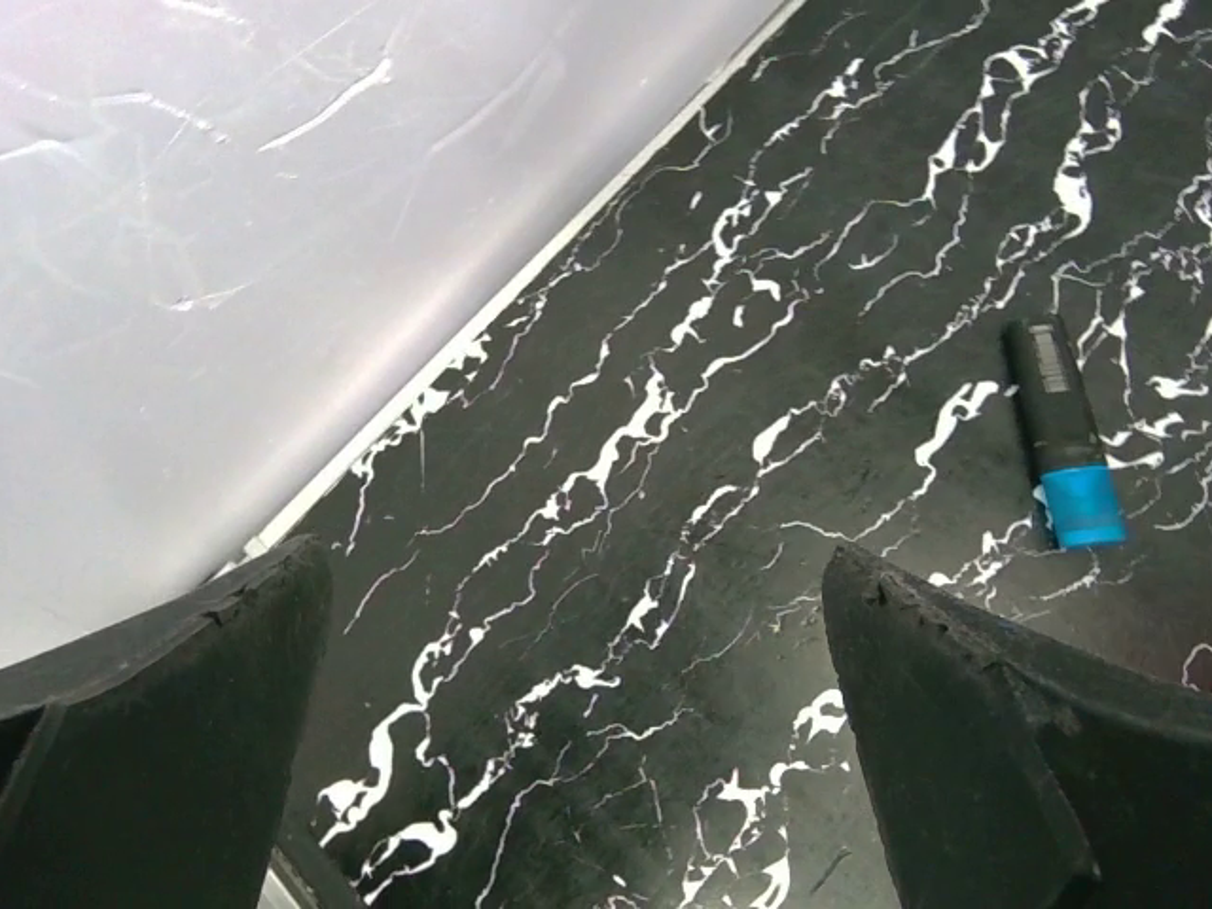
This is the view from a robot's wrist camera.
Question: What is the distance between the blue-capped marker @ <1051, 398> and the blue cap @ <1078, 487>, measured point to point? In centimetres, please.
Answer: 4.1 centimetres

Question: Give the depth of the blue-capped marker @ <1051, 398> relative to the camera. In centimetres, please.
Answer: 35.5 centimetres

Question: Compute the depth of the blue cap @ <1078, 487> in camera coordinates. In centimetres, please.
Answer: 34.3 centimetres

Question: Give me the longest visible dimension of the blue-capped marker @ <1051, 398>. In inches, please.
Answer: 4.1 inches

